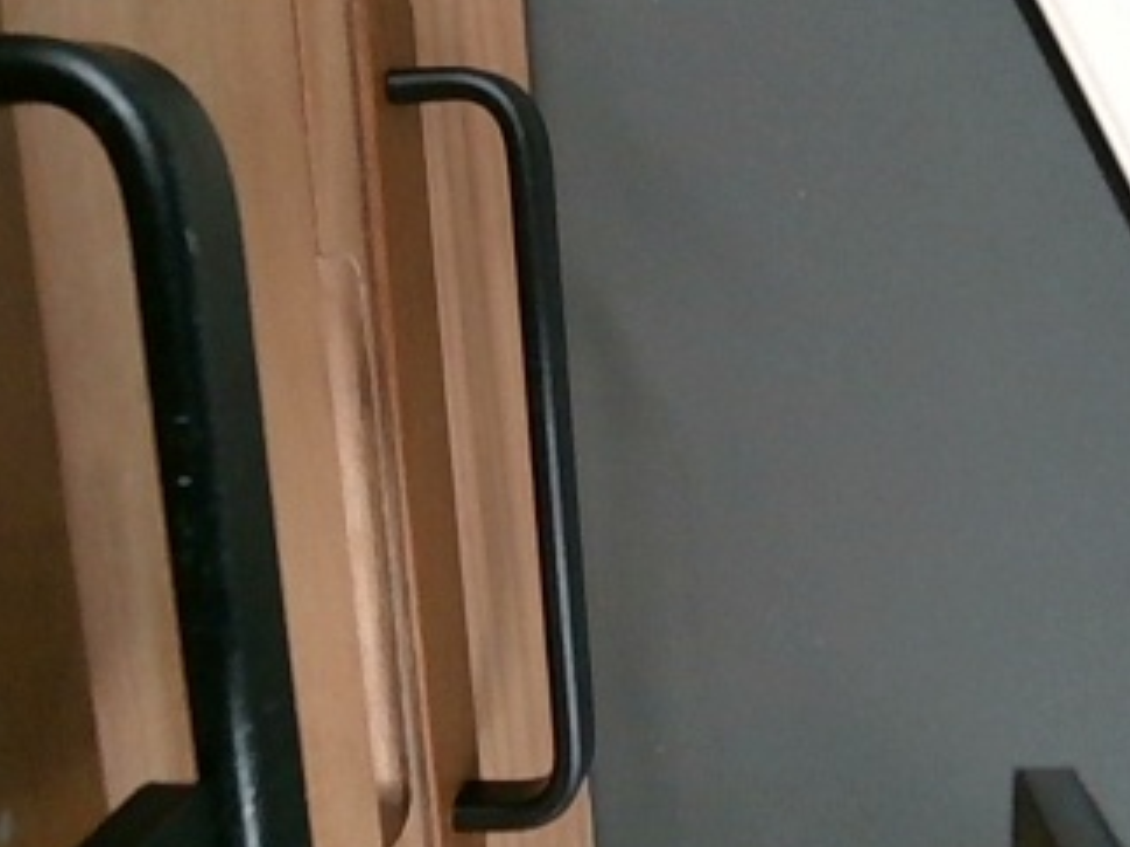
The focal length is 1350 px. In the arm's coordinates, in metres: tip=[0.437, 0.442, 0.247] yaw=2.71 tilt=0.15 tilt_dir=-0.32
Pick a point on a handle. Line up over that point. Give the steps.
Handle: pixel (495, 806)
Spot straight below the gripper: (783, 381)
Error right in the picture ≈ -0.055 m
Error up in the picture ≈ -0.073 m
Picture right, in the arm's axes = (cos(yaw), sin(yaw)) = (cos(2.71), sin(2.71)) = (-0.908, 0.418)
Picture up, in the arm's axes = (-sin(yaw), cos(yaw)) = (-0.418, -0.908)
Move = error right · picture right + error up · picture up = -0.055 · (-0.908, 0.418) + (-0.073) · (-0.418, -0.908) = (0.080, 0.043) m
New position = tip + move = (0.437, 0.442) + (0.080, 0.043) = (0.517, 0.485) m
Distance to move = √(0.080² + 0.043²) = 0.091 m
Lined up already (within 0.02 m)? 0.091 ≥ 0.02, so no
